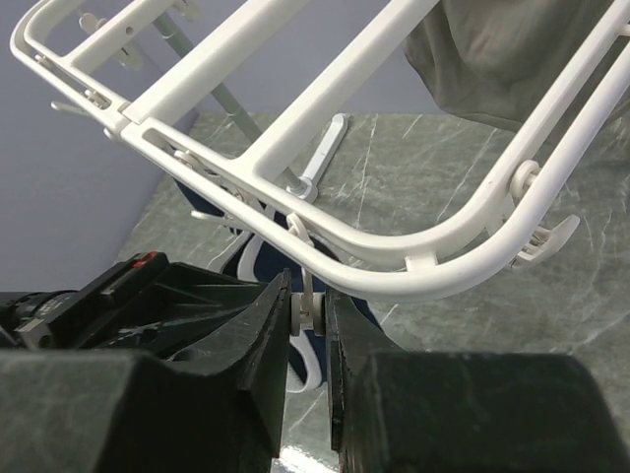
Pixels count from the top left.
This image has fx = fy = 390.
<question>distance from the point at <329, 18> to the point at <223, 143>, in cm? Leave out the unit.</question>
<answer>43.1</answer>
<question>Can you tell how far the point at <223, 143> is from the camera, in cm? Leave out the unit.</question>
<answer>95.6</answer>
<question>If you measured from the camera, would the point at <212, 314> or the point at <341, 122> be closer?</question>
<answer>point at <212, 314></answer>
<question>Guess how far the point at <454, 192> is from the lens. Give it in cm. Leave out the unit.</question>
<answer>63.8</answer>
